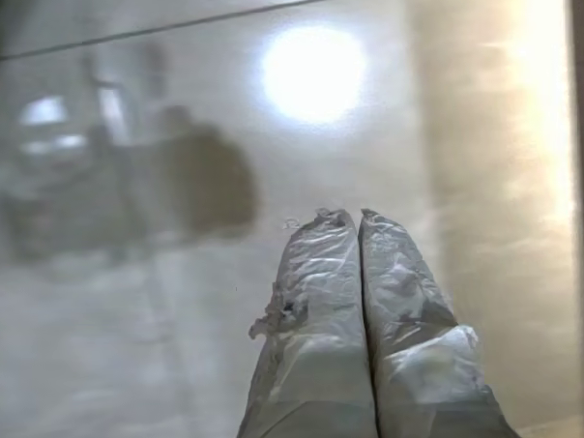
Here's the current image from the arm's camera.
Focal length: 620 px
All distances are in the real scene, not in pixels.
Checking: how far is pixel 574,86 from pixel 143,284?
~49.4 cm.
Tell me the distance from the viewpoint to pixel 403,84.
~70.0 cm.
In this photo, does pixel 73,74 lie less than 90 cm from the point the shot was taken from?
Yes.
